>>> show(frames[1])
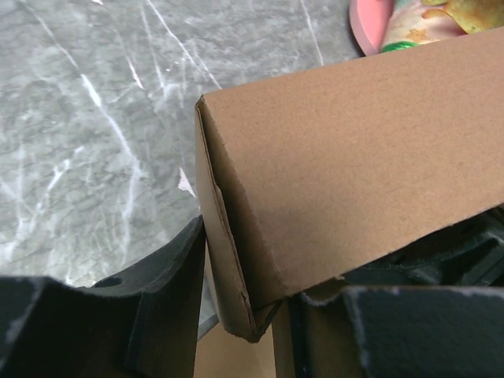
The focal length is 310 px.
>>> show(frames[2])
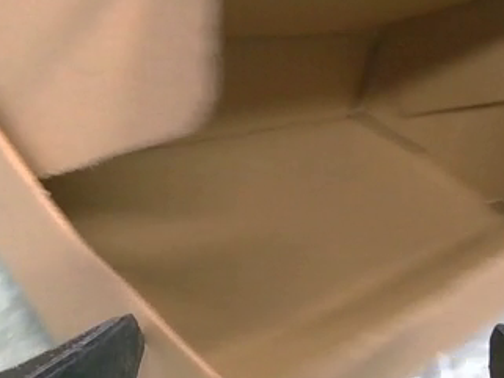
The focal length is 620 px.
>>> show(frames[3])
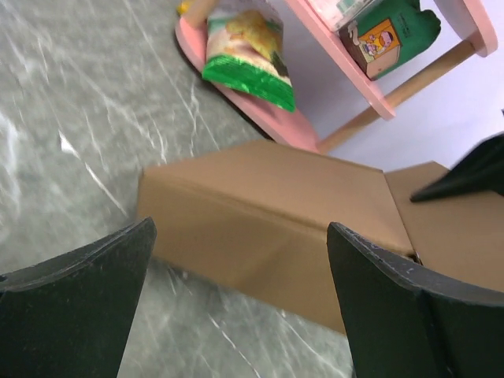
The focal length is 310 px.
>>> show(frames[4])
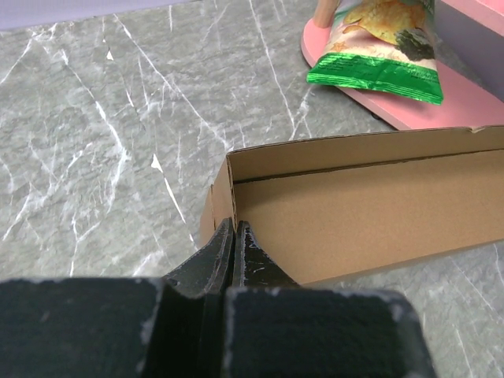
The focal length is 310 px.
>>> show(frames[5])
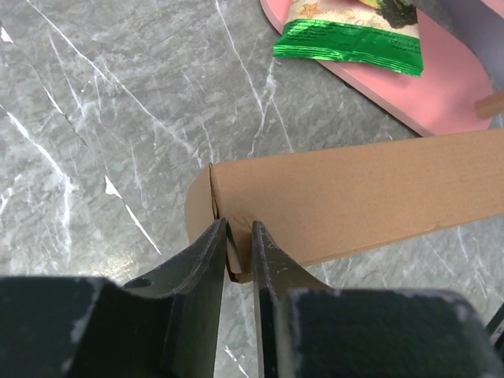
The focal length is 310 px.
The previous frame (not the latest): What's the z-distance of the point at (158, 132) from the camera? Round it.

Roughly 40 centimeters.

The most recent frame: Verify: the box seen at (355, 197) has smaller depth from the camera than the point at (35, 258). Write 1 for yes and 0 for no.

1

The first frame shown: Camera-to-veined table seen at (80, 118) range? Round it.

The depth is 25 centimeters.

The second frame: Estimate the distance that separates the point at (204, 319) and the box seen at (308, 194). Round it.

It's about 11 centimeters.

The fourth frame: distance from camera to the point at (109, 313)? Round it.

I'd say 3 centimeters.

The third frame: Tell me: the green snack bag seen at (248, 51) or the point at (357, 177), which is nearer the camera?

The point at (357, 177) sits closer.

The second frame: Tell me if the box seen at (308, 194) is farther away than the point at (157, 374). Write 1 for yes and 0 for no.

1

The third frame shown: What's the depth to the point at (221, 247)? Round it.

Approximately 19 centimeters.

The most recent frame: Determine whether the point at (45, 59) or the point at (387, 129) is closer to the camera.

The point at (45, 59), by the look of it.

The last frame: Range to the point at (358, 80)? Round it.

40 centimeters, roughly.

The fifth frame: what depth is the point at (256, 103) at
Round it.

38 centimeters, roughly.

